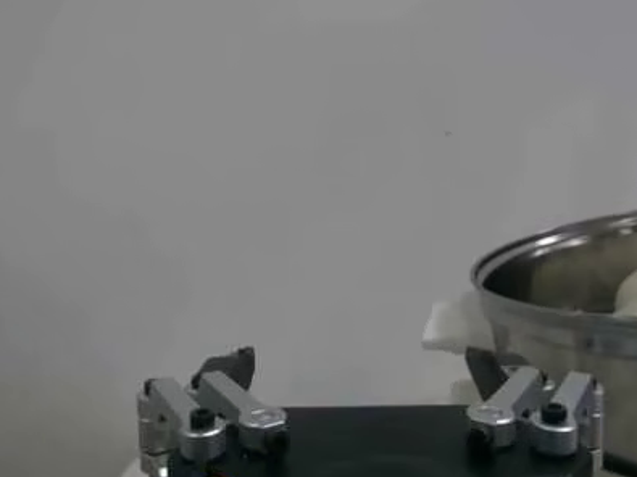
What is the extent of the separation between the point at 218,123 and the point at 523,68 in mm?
362

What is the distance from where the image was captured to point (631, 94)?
590mm

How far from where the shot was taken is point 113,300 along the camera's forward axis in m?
0.687

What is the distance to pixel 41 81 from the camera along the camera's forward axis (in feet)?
2.149

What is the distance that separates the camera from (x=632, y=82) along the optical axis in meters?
0.588

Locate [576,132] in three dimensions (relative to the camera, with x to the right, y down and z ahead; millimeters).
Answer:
(300, -122, 602)

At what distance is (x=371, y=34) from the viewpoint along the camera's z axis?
60.8 centimetres

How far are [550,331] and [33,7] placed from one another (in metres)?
0.685

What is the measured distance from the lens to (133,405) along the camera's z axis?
70.6 cm

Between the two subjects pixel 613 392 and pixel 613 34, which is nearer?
pixel 613 392

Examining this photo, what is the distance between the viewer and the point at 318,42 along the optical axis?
2.018 ft

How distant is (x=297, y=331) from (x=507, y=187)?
31.0 centimetres

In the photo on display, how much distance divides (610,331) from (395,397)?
0.484 metres

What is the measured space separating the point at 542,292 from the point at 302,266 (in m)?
0.315

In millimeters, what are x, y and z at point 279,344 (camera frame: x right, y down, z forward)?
(-49, 133, 675)

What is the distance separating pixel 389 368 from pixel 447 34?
40.7 cm

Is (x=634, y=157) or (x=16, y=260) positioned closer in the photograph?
(x=634, y=157)

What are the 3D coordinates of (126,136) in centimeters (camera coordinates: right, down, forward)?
(-23.5, -12.6, 65.4)

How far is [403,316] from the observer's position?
65.5 centimetres

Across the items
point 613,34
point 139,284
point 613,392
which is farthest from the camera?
point 139,284

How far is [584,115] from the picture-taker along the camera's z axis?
1.963 feet

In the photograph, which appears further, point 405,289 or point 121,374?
point 121,374

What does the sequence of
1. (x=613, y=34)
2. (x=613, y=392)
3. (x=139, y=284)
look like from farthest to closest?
(x=139, y=284) → (x=613, y=34) → (x=613, y=392)
